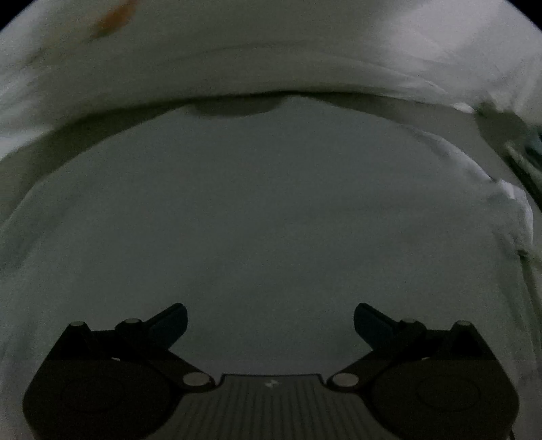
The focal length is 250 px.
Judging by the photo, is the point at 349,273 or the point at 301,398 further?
the point at 349,273

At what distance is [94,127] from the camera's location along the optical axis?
0.816 ft

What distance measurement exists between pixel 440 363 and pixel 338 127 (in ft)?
1.015

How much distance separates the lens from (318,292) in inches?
7.96

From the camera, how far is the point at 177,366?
66 mm

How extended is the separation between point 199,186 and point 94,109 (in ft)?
0.645

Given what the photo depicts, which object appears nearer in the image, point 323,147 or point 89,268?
point 89,268

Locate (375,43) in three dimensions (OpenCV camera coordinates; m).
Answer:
(0.141, -0.267, 0.234)

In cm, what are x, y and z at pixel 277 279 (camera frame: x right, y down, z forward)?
(0.7, 2.8, 20.5)

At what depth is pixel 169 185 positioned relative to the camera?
0.239 metres

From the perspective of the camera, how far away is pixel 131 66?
20.6 cm

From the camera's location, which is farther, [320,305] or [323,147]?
[323,147]

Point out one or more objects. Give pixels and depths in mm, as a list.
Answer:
- pale T-shirt (264, 210): 237 mm

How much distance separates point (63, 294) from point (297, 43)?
14.43 inches

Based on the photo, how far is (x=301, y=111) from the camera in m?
0.295

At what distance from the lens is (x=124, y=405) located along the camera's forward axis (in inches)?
1.77

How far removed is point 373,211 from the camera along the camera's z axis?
0.249m

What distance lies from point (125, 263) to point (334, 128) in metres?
0.287
